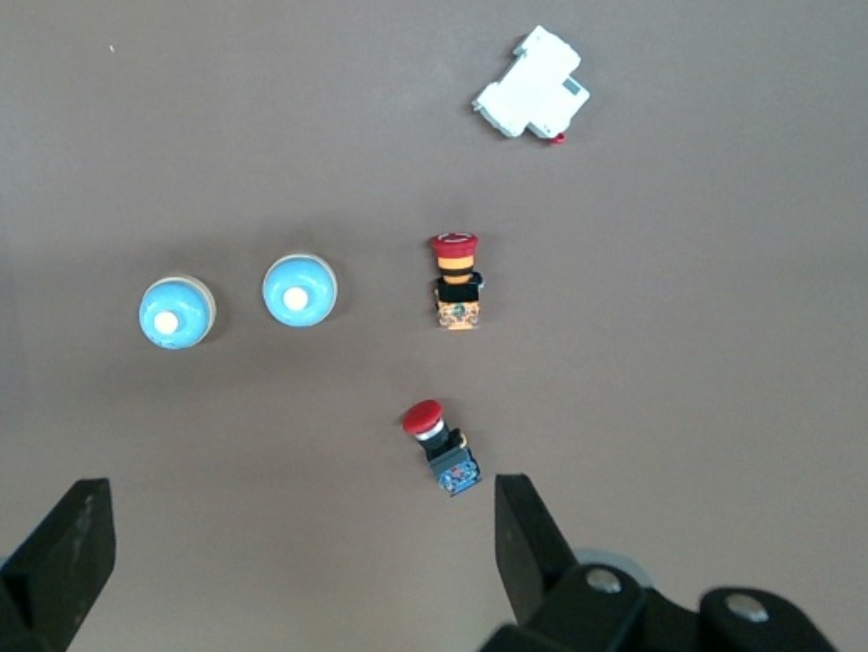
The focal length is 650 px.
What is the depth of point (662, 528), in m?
0.585
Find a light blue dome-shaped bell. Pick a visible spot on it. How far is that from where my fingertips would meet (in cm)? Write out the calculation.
Where the fingertips would meet: pixel (303, 488), depth ≈ 16.4 cm
Light blue dome-shaped bell: pixel (177, 303), depth ≈ 53.2 cm
Forward = object depth - fingertip depth = 53.2 - 16.4 = 36.8 cm
Right of the fingertips ≈ -12.8 cm
Down from the fingertips ≈ -1.7 cm
Total distance = √(forward² + right² + down²) = √(36.8² + (-12.8)² + (-1.7)²) = 39.0 cm
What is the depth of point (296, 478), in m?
0.596
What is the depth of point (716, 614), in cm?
9.5
